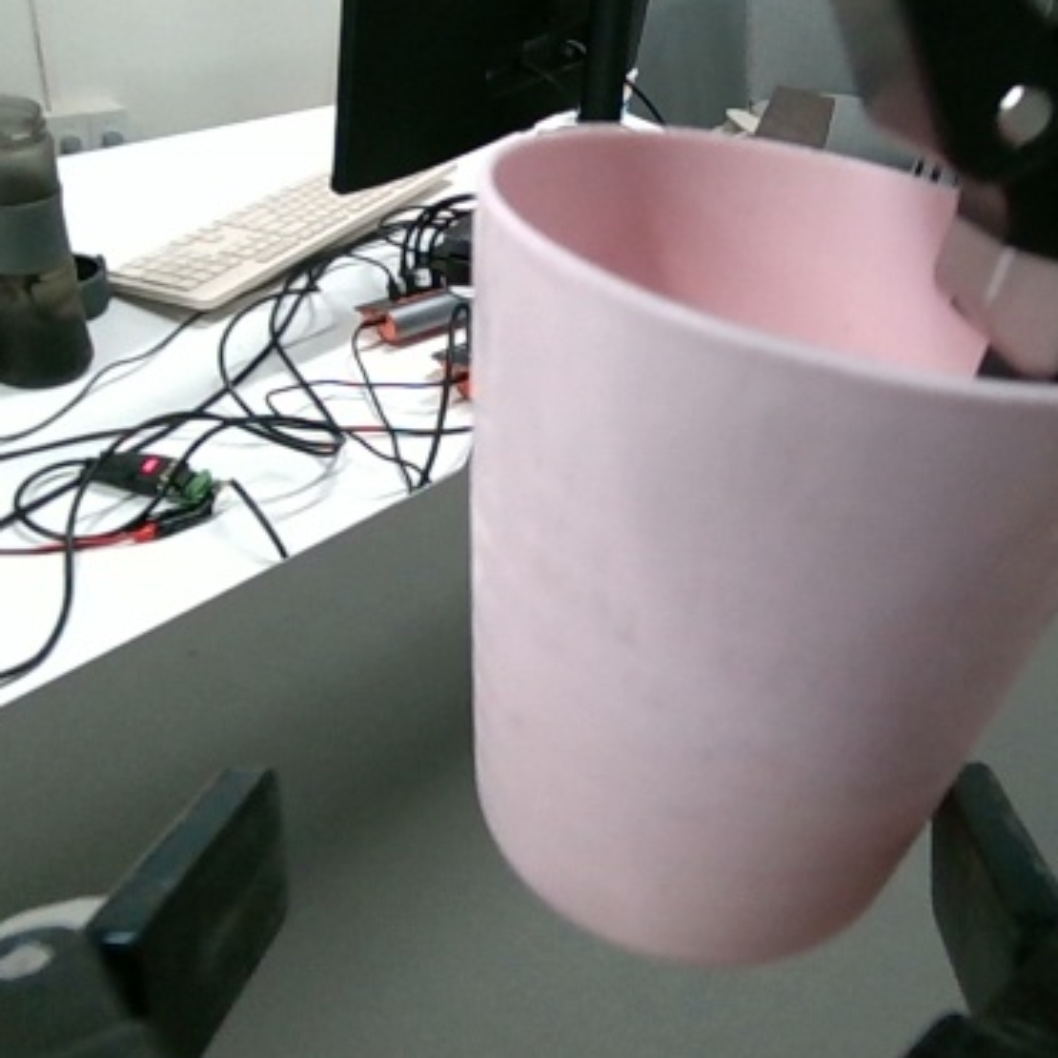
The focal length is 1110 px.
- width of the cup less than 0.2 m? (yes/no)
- yes
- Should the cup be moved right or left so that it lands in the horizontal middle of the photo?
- left
